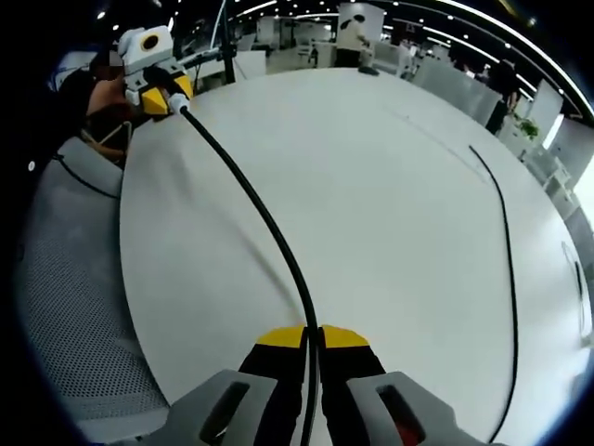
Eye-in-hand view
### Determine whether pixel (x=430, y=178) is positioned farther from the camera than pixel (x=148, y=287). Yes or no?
yes

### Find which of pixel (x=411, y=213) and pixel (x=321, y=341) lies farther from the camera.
Pixel (x=411, y=213) is farther.

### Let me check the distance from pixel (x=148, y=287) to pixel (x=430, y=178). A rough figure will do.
approx 0.37 m

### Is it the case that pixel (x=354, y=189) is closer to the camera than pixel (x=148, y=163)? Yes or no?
yes

